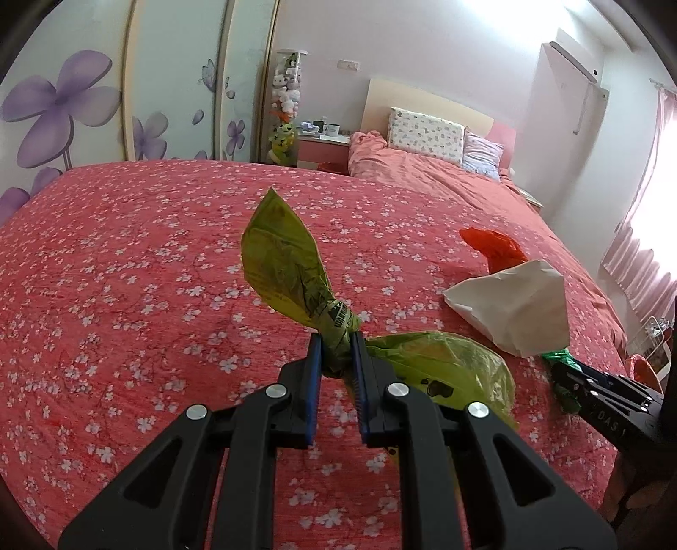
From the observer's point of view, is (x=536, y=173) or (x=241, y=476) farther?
(x=536, y=173)

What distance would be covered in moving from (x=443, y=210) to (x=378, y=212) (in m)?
0.140

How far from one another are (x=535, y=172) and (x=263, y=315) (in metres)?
3.171

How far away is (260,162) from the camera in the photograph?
7.233 feet

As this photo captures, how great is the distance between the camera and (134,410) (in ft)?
0.341

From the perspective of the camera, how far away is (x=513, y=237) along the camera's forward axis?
0.399 m

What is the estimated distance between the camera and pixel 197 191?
311 mm

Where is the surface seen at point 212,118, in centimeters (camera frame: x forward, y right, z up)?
(121.2, -74.2, 93.4)

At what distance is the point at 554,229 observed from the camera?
2.363 metres

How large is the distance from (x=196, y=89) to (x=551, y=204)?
360.7 centimetres

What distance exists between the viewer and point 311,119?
78.95 inches

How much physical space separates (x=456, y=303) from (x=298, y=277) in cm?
15.1

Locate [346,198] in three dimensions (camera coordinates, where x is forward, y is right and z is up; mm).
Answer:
(364, 13, 112)

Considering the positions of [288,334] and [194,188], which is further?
[194,188]

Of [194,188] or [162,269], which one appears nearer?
[162,269]

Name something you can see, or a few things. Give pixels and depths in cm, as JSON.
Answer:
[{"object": "yellow-green bag", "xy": [288, 271], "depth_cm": 12.5}, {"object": "bedspread", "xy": [127, 262], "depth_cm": 18.8}]

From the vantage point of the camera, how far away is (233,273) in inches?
8.15

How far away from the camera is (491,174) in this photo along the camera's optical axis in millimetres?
1882
